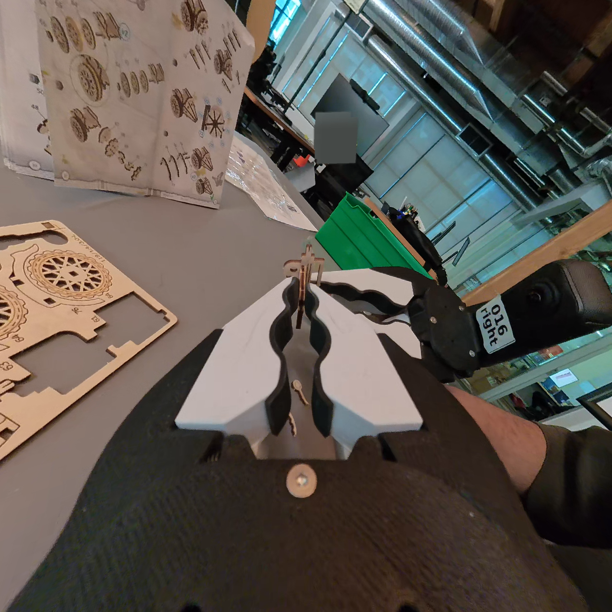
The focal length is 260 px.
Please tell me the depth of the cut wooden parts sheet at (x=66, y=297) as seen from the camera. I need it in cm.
13.0 cm

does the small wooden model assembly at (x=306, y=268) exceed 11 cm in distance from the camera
Yes

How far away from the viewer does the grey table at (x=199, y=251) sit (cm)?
23.2 cm

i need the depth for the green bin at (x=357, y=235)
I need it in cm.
47.3 cm

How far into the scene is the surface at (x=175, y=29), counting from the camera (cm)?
19.2 cm

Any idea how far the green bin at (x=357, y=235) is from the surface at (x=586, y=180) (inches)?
188.4 in

